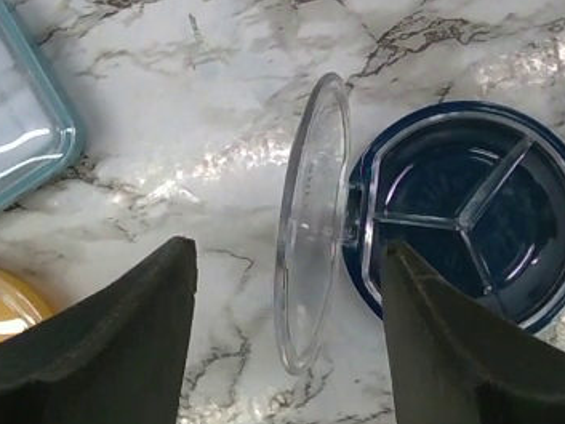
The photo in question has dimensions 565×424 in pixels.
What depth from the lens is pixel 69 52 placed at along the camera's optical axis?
214 millimetres

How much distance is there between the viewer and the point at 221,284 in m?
0.213

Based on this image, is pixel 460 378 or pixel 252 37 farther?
pixel 252 37

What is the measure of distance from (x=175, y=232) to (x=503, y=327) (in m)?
0.140

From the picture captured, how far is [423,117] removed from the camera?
18.2 centimetres

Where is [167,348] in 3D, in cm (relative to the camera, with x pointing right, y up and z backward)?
(-2.1, -2.5, -12.0)

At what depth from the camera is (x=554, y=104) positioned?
191mm

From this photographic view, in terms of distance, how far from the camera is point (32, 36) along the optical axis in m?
0.214

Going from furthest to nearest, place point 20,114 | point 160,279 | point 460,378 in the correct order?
point 20,114 > point 160,279 > point 460,378

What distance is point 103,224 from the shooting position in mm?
217

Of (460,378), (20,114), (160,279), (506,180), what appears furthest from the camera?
(20,114)

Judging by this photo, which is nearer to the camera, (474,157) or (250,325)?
(474,157)

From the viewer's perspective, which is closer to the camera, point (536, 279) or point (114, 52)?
point (536, 279)

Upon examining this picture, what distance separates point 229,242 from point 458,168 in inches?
3.08

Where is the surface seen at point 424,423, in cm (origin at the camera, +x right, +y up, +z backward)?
(2.1, -3.0, -9.1)

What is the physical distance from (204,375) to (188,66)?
10.4 centimetres

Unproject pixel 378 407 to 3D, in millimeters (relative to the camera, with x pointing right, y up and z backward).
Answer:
(32, -64, -208)

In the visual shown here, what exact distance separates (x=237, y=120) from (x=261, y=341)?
0.242 ft

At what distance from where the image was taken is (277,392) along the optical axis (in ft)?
0.698

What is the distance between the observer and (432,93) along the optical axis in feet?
0.646

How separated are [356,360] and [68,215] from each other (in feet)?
0.358

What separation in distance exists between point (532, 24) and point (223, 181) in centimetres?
11.1

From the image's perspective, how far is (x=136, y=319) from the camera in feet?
0.329
